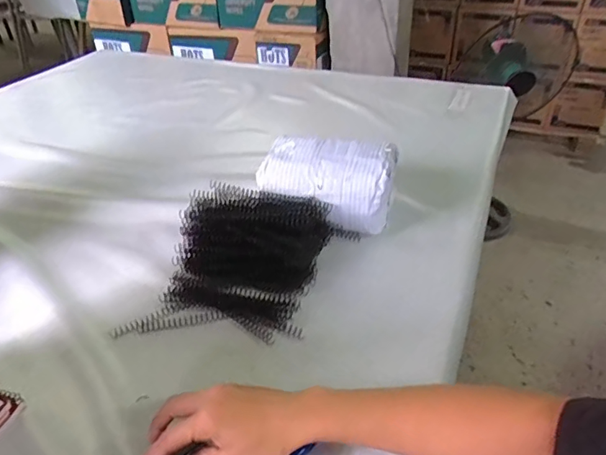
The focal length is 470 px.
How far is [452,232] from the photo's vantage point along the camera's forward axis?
66.1cm

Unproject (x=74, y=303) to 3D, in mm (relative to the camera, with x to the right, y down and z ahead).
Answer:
(-286, 94, 584)

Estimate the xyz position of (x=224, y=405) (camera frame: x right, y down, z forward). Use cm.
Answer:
(-6.2, 14.1, 37.0)

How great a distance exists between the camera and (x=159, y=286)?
59.3cm

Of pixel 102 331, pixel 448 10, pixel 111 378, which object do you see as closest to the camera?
pixel 111 378

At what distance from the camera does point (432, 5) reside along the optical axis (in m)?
2.198

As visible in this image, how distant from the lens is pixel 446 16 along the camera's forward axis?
7.278 feet

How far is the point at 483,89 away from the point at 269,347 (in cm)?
82.0

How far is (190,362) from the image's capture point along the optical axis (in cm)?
50.3

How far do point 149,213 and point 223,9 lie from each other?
4.384ft

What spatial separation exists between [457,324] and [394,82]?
0.645 metres

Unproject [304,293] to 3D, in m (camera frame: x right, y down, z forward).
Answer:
(0.002, 0.079, 0.562)

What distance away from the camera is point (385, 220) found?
647 millimetres

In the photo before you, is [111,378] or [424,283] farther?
[424,283]

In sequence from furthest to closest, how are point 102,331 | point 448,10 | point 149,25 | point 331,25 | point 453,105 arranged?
point 448,10 > point 149,25 > point 331,25 > point 453,105 > point 102,331

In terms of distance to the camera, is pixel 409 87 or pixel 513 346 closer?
pixel 409 87

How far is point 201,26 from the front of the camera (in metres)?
1.844

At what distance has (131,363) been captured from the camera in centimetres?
50.8

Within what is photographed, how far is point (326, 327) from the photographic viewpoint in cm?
52.6

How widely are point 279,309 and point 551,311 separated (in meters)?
1.344

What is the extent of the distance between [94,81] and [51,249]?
854 mm

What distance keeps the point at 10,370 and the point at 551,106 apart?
2.486m

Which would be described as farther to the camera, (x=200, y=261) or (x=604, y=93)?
(x=604, y=93)
